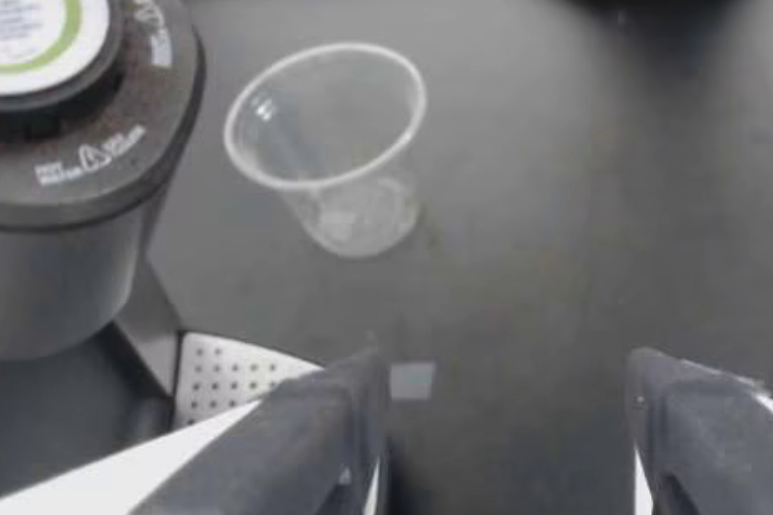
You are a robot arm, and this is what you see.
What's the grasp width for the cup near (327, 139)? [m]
0.094 meters
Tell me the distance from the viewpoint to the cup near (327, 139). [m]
0.532 meters
